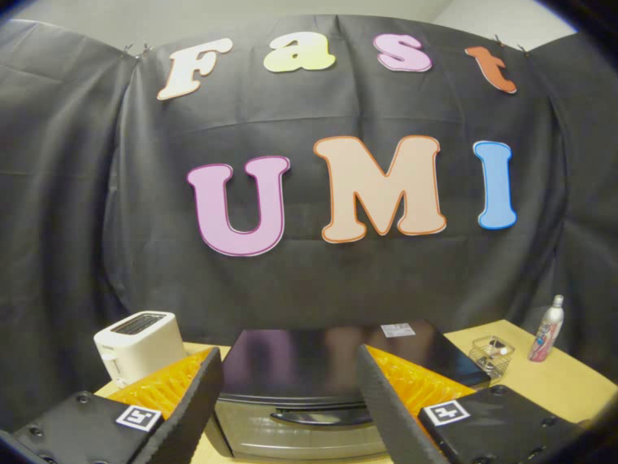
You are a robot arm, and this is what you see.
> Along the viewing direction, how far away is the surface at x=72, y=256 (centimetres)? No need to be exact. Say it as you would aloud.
fifty-six centimetres
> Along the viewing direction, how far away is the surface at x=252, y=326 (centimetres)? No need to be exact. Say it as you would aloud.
seventy-one centimetres
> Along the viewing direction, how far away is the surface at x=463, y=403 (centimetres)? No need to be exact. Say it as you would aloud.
six centimetres
